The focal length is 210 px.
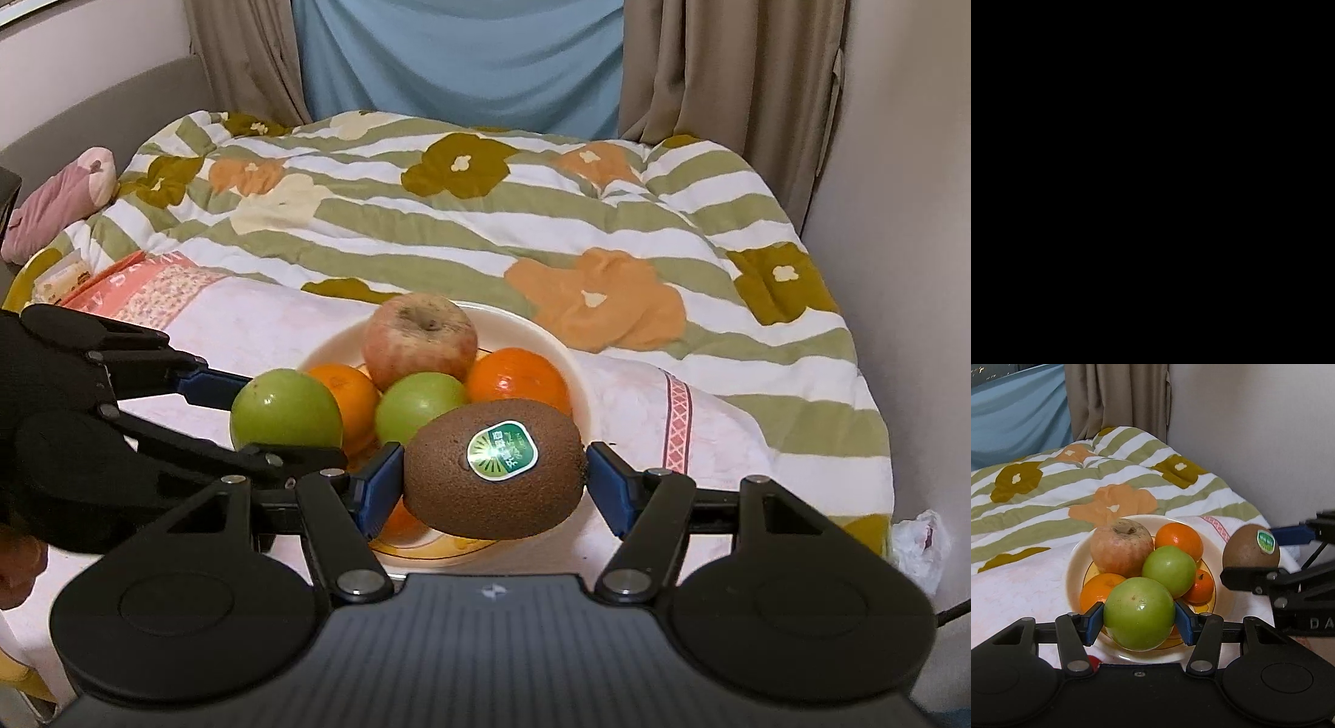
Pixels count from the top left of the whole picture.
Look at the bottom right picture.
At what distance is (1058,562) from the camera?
0.27 meters

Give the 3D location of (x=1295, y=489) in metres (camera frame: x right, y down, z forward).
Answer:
(0.572, -0.234, 0.670)

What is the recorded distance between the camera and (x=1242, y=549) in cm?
14.8

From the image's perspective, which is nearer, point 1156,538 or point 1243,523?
point 1156,538

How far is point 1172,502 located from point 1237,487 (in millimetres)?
486

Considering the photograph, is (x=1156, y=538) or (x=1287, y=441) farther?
(x=1287, y=441)

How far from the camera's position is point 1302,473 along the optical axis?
0.61 m

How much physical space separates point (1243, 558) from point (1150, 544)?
10.5 centimetres

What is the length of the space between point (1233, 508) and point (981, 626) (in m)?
0.69

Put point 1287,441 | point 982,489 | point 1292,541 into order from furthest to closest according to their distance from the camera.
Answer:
point 982,489
point 1287,441
point 1292,541

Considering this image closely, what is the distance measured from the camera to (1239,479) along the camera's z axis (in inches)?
36.83

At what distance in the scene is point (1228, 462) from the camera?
0.95m

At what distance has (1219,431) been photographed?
0.91 metres

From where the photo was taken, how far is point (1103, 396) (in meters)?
0.85

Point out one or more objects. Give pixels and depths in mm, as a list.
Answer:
- cream plate (1076, 565): 235 mm
- wall (1269, 434): 673 mm
- green apple (1168, 571): 191 mm
- brown kiwi (1251, 547): 145 mm
- pink floral sheet (989, 588): 223 mm
- reddish apple (1121, 548): 206 mm

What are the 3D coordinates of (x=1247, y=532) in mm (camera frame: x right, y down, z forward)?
(76, -11, 154)

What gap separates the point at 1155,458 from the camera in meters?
0.90

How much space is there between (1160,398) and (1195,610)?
1320 millimetres
